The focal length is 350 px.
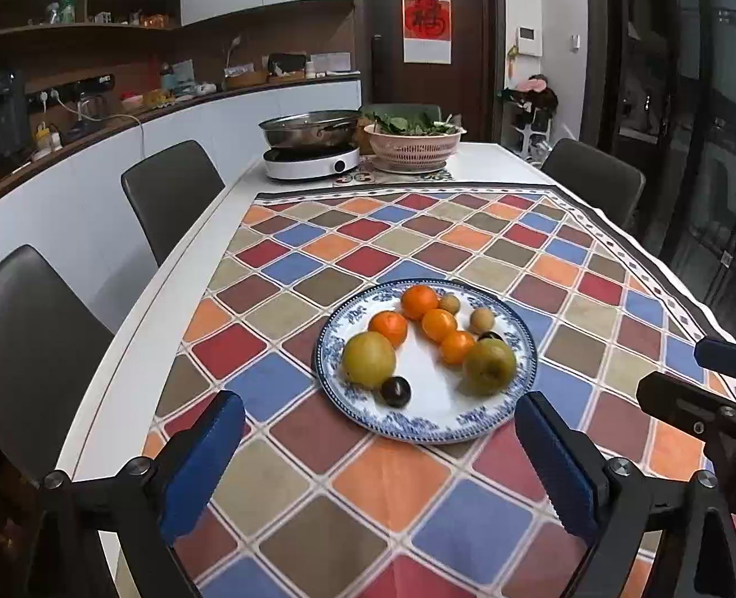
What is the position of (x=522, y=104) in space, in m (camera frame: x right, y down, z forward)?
(0.936, -1.191, 1.738)

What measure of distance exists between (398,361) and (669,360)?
333mm

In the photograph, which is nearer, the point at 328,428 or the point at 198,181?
the point at 328,428

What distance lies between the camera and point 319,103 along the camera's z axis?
1.71m

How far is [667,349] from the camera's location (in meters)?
0.31

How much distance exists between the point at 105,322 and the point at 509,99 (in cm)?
242.0

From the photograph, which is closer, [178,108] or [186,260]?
[186,260]

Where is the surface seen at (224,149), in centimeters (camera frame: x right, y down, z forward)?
(-84.4, -87.1, 178.3)

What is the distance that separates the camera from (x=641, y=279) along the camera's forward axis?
1.413 ft

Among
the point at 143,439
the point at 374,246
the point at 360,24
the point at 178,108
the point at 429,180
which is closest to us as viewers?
the point at 143,439

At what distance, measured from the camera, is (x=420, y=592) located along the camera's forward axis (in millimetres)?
165

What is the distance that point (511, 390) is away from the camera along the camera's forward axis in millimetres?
285

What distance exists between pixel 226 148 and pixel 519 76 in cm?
194.9

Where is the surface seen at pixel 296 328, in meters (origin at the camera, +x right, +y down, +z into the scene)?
(-0.080, 0.033, 0.384)

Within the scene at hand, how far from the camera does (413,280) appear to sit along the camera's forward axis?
0.42 m

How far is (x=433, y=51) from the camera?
189.4cm

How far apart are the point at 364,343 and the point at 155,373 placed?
24.0 centimetres

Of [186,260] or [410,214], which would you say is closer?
[186,260]

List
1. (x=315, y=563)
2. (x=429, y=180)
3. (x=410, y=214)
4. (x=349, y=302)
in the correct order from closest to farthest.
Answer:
(x=315, y=563) < (x=349, y=302) < (x=410, y=214) < (x=429, y=180)

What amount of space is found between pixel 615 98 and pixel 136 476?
2236mm

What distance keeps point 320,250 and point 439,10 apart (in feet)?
7.48

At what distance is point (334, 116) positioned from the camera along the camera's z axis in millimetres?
864

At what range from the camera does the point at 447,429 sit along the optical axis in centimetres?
25.8
